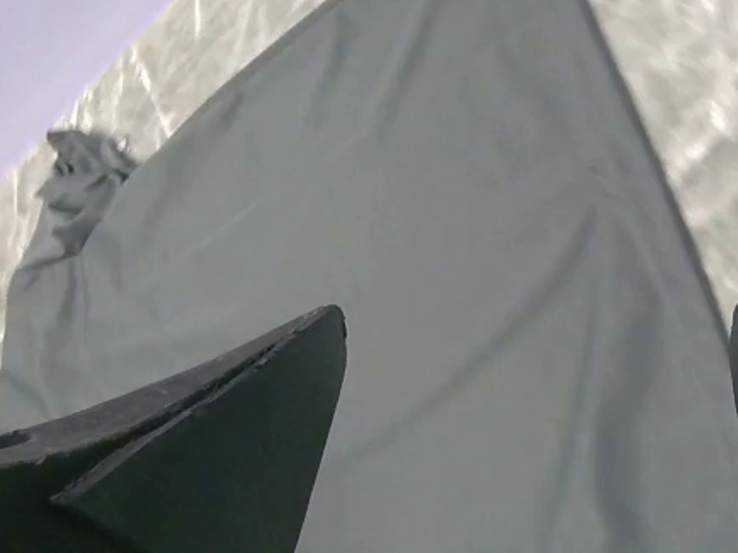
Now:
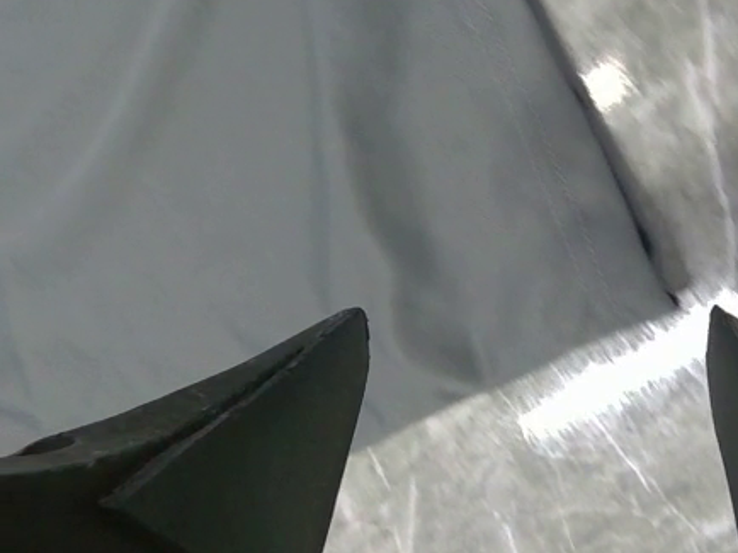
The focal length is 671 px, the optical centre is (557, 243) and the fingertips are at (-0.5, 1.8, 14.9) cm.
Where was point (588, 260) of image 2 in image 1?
out of view
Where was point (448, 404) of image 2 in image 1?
out of view
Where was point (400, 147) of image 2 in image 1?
[633, 452]
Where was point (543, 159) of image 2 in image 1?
[735, 477]
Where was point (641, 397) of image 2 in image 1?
out of view
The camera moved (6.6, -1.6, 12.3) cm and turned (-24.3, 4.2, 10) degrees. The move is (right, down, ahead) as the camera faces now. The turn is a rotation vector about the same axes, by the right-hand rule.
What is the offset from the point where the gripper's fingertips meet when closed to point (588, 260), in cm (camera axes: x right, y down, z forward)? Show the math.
Match in image 1: out of view, so can't triangulate
Depth by eye ≈ 19.7 cm
Right of the camera = (x - centre x) × depth / focal length = (588 - 557) × 19.7 / 671 = 0.9 cm
Down from the camera = (y - centre y) × depth / focal length = (260 - 243) × 19.7 / 671 = 0.5 cm
Offset = (right, down, depth) - fingertips = (0.9, 0.5, 19.7) - (-0.5, 1.8, 14.9) = (1.4, -1.3, 4.8) cm
Between the fingers? no
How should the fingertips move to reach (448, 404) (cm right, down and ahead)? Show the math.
Match in image 1: out of view, so can't triangulate
Depth by eye ≈ 23.4 cm
Right of the camera = (x - centre x) × depth / focal length = (448 - 557) × 23.4 / 671 = -3.8 cm
Down from the camera = (y - centre y) × depth / focal length = (404 - 243) × 23.4 / 671 = 5.6 cm
Offset = (right, down, depth) - fingertips = (-3.8, 5.6, 23.4) - (-0.5, 1.8, 14.9) = (-3.3, 3.8, 8.5) cm
Between the fingers? no
